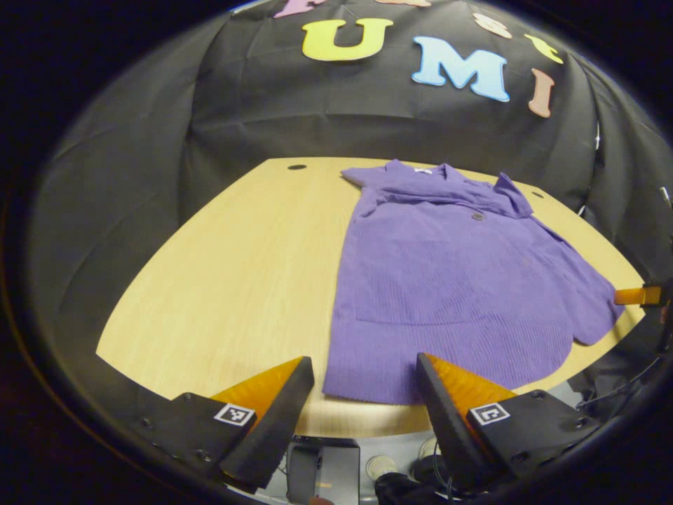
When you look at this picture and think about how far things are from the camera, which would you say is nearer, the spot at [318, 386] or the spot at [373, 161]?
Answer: spot at [318, 386]
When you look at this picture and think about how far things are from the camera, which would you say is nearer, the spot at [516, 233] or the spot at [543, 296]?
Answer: spot at [543, 296]
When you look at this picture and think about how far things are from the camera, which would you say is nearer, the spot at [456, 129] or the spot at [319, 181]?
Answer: spot at [319, 181]
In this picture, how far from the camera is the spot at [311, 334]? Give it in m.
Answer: 0.193
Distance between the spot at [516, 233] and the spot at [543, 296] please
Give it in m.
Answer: 0.184
